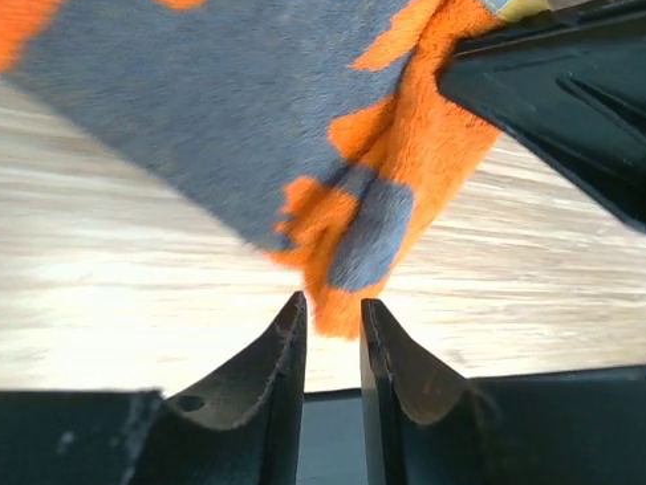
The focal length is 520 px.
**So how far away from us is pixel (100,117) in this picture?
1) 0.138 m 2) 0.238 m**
1

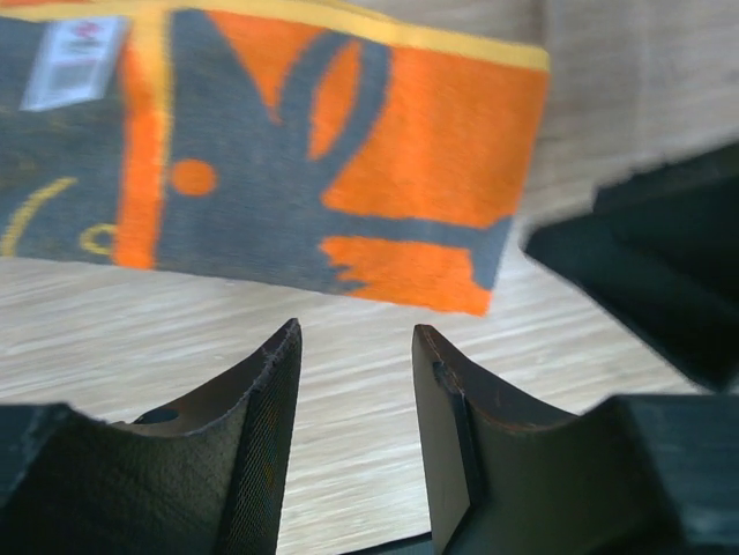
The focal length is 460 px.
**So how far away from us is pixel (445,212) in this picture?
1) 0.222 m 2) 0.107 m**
1

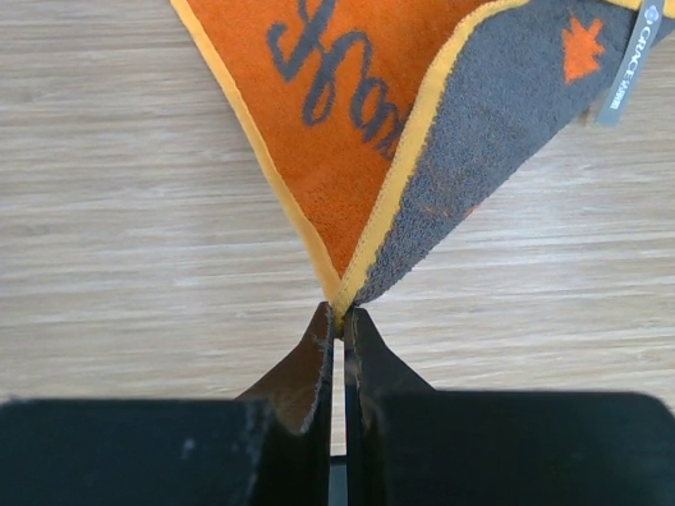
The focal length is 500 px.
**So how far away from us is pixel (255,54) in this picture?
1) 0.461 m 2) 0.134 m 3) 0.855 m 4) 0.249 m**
4

